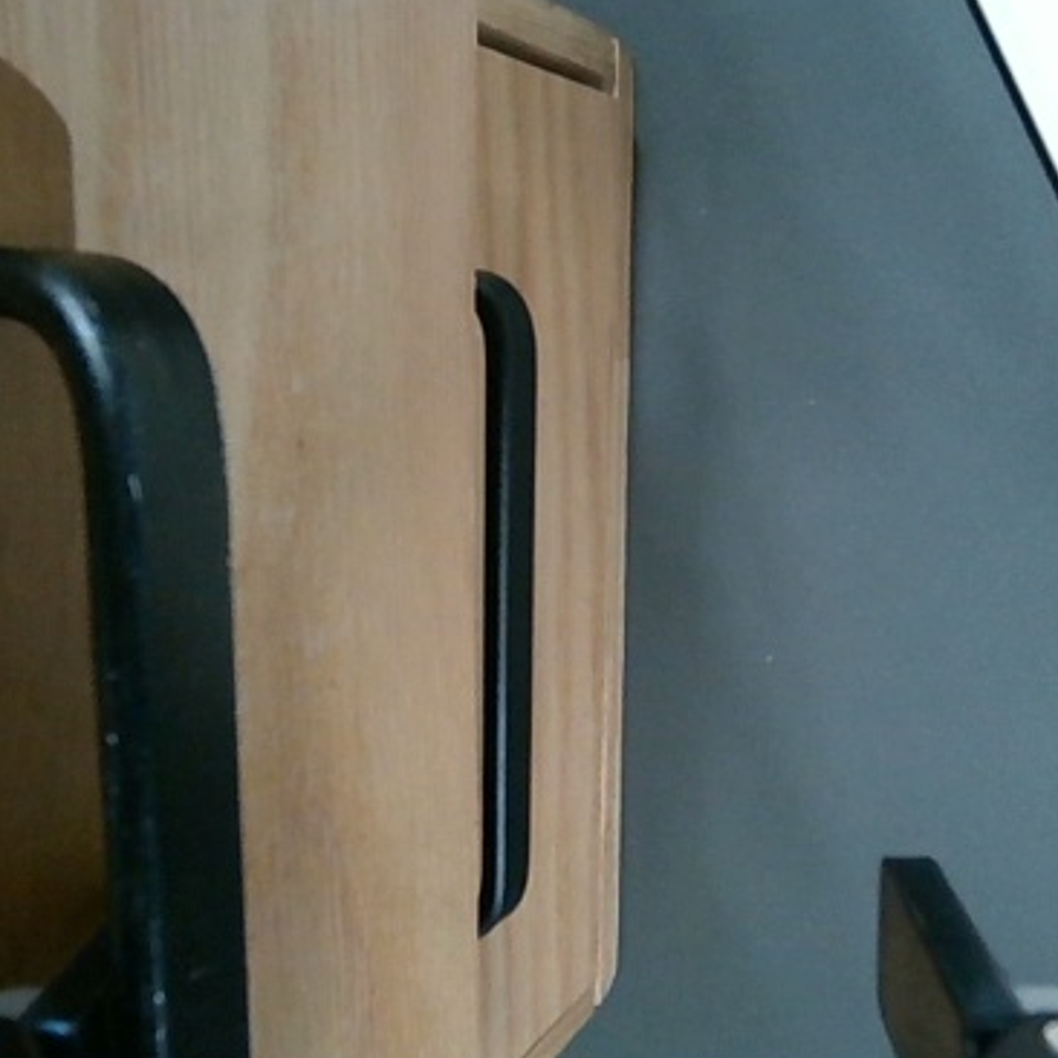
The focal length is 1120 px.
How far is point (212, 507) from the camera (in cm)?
12.0
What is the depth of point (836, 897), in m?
0.38
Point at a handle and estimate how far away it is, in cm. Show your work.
Pixel: (501, 310)
Edges: (505, 278), (511, 911)
Span in the image = √((511 − 505)² + (911 − 278)²) = 633 px
Real span ≈ 15.7 cm
Depth = focal length × real span ÷ span in the image = 1120 × 15.7 ÷ 633 = 27.8 cm
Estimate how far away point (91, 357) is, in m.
0.11
